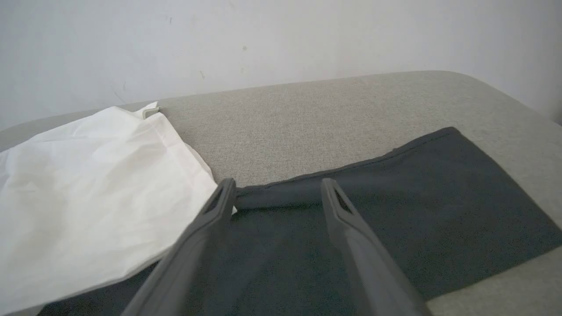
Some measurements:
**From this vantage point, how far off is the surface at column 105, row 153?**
Measured from the camera, the surface at column 105, row 153 is 22.9 cm away.

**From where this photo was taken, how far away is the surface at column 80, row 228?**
In camera coordinates, the surface at column 80, row 228 has a depth of 16.4 cm.

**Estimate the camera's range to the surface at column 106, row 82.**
The surface at column 106, row 82 is at a depth of 57.0 cm.

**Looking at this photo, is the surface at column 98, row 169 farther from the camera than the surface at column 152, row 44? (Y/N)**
N

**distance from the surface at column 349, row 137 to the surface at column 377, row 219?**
The distance of the surface at column 349, row 137 from the surface at column 377, row 219 is about 10.7 cm.

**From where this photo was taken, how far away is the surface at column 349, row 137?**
The estimated depth of the surface at column 349, row 137 from the camera is 23.6 cm.

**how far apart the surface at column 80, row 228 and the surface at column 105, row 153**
The Euclidean distance from the surface at column 80, row 228 to the surface at column 105, row 153 measures 9.3 cm.

